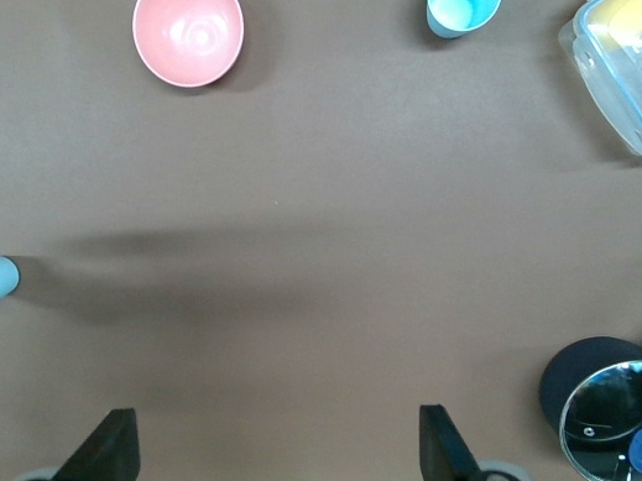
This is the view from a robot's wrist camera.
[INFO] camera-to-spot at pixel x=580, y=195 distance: 60.5 centimeters
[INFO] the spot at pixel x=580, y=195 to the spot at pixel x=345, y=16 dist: 37.0 centimeters
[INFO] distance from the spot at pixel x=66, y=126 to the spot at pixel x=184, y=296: 28.2 centimeters
